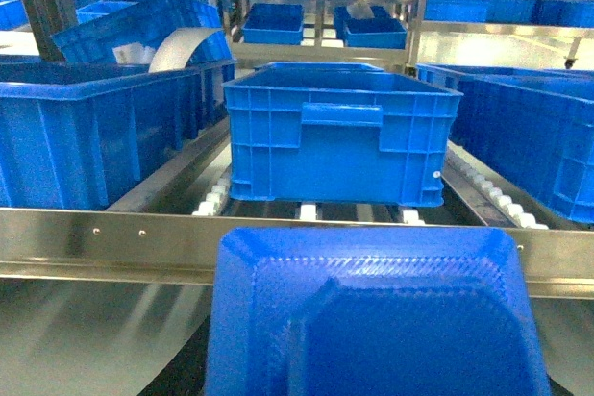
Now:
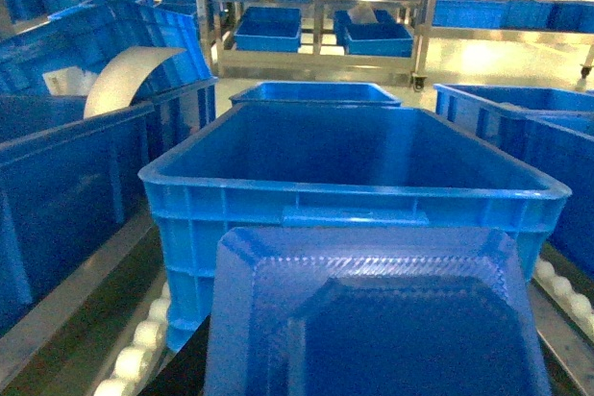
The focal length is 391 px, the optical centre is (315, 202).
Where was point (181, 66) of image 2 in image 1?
[212, 46]
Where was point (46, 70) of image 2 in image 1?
[115, 45]
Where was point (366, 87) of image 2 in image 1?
[360, 67]
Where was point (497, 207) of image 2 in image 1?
[422, 101]
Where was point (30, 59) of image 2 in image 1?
[104, 36]
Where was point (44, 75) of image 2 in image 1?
[114, 49]
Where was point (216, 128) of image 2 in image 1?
[252, 77]
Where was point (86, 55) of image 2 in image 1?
[147, 34]
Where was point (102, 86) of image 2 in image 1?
[163, 53]
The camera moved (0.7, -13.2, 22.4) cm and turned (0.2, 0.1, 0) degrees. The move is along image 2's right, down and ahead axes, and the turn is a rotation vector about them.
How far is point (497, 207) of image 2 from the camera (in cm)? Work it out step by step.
Same point in image 1: (422, 101)
Lens distortion: small
Corrected for the turn = (422, 101) rotated by (-0.2, -0.1, 0) degrees = (421, 103)
Disparity in y = 103 - 207 = -104 px
Pixels from centre = 103 - 202 = -99 px
Depth = (focal length * move down - pixels from centre * move ahead) / disparity = (391 * (-13.2) - (-99) * 22.4) / (-104) = (-5161.2 - (-2217.6)) / (-104) = -2943.6 / (-104) = 28.3 cm
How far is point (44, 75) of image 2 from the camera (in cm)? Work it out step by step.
Same point in image 1: (114, 49)
Lens distortion: small
Corrected for the turn = (114, 49) rotated by (-0.2, -0.1, 0) degrees = (113, 50)
Disparity in x = 113 - 44 = 69 px
Pixels from centre = 113 - 315 = -202 px
Depth = (focal length * move right - pixels from centre * move ahead) / disparity = (391 * 0.7 - (-202) * 22.4) / 69 = (273.7 - (-4524.8)) / 69 = 4798.5 / 69 = 69.5 cm
